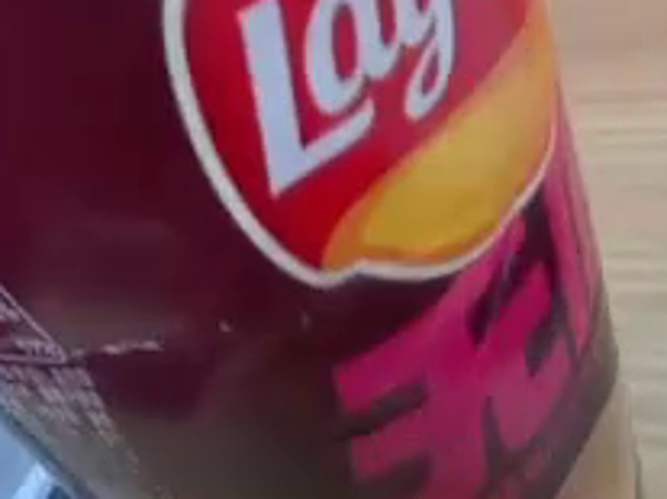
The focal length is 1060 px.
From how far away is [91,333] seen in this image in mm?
78

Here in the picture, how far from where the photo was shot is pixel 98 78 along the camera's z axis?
0.064m

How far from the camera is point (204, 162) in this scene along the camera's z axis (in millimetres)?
69

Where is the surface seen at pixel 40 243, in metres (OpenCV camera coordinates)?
(-0.020, 0.000, 0.072)

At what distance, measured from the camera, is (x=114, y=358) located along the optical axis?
3.13 inches

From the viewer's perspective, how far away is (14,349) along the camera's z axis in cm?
8.0

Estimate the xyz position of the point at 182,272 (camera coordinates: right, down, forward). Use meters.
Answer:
(-0.011, 0.002, 0.074)

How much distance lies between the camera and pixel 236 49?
0.217ft

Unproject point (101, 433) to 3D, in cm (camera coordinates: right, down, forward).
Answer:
(-1.9, 1.6, 8.6)

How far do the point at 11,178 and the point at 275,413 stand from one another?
2.9 centimetres

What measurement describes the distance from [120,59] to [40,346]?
0.026 meters

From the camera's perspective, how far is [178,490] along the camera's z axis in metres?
0.090

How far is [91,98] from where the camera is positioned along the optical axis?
65 mm

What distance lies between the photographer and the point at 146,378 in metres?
0.080
